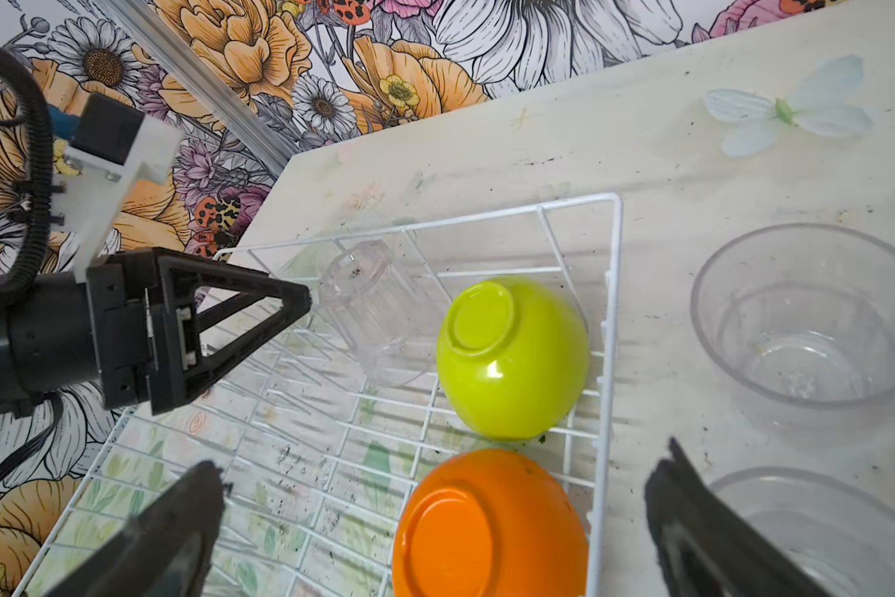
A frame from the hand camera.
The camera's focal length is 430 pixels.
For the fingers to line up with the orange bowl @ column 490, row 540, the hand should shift 0.03 m to the right.
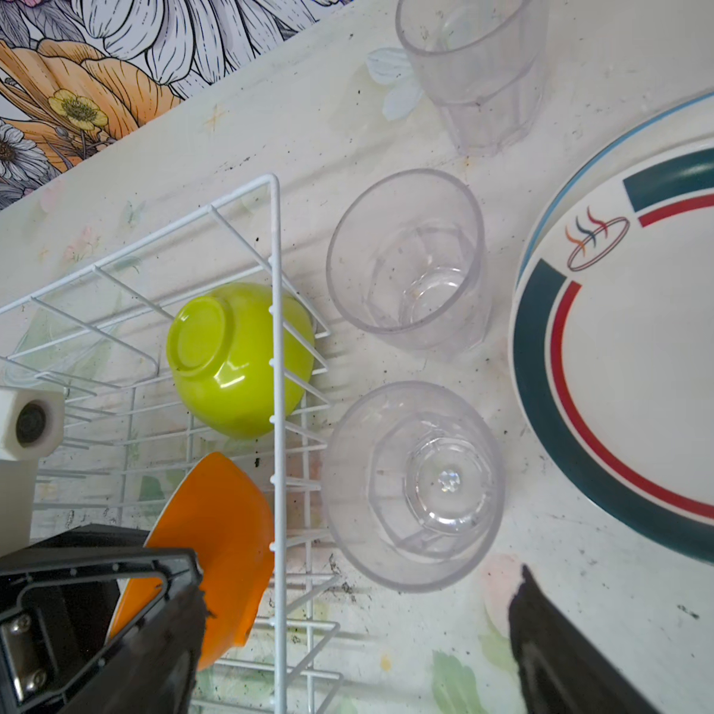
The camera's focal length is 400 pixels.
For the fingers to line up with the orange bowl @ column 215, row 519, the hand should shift 0.07 m to the left.
